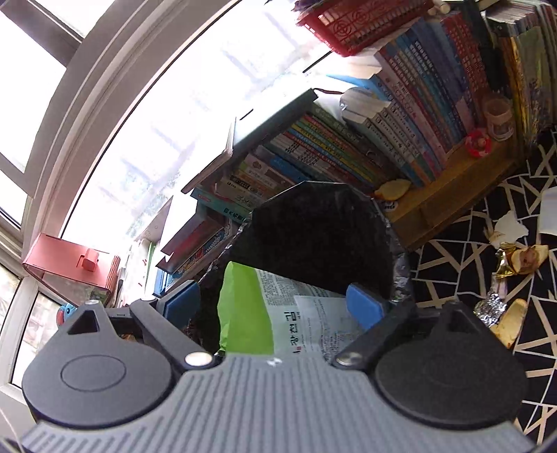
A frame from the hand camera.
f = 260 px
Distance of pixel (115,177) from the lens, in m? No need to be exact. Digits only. 0.57
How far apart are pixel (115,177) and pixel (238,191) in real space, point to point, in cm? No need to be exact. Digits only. 40
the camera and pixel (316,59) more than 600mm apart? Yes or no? no
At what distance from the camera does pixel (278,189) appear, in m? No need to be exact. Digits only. 0.40
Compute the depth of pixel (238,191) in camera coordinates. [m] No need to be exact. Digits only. 0.40
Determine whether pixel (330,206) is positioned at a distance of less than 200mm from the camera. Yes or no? no
